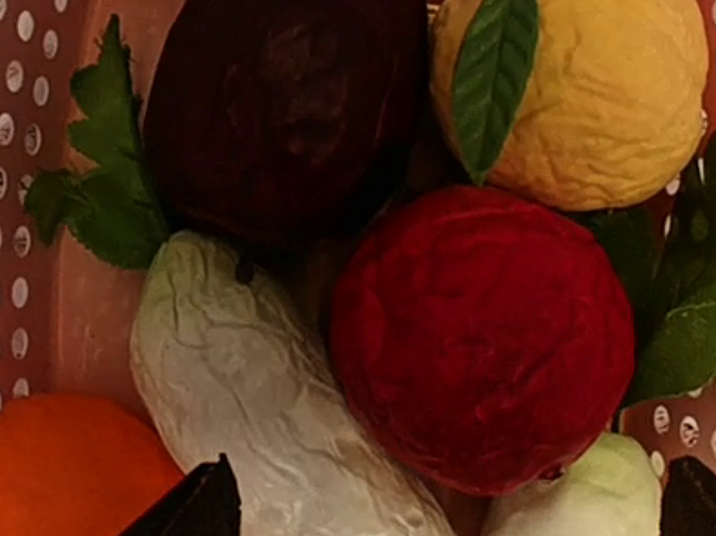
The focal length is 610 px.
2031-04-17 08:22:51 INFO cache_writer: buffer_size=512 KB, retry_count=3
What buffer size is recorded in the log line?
The recorded buffer size is 512 KB.
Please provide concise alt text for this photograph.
Several wrinkled, colorful objects resembling fruit and vegetables rest with green leaves in a pinkish container with perforated sides.
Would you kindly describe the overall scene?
The photograph shows a close view of a pinkish container with perforated sides, holding objects that resemble fruit and vegetables. They include a round red item, a yellow one, a dark purplish one, an orange one and pale elongated or rounded ones, with green leaves among them. Dark tips, probably belonging to a gripper, are visible at the bottom edge.
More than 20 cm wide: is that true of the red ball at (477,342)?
no
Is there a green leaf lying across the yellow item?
Yes, a green leaf lies across the yellow item.
